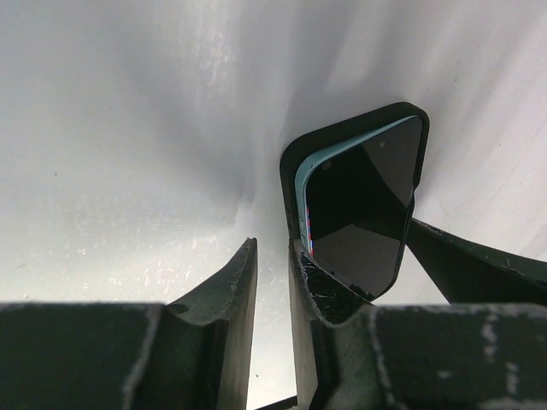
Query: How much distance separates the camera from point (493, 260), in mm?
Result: It's 168 mm away.
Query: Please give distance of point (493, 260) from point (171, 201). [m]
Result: Just about 0.159 m.
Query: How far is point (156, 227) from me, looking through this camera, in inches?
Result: The camera is 5.5 in from point (156, 227).
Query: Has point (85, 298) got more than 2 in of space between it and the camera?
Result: yes
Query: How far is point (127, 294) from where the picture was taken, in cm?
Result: Estimated at 15.4 cm.
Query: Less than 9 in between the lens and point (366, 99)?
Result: yes
